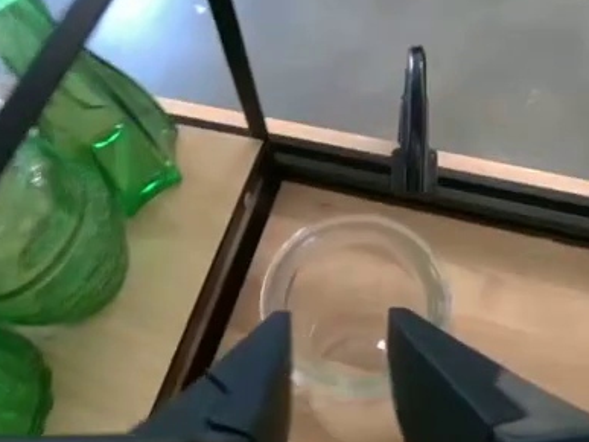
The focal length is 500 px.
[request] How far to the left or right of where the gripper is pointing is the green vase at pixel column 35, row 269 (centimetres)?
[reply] 10.7 to the left
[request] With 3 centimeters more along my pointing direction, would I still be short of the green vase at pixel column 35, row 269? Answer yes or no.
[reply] yes
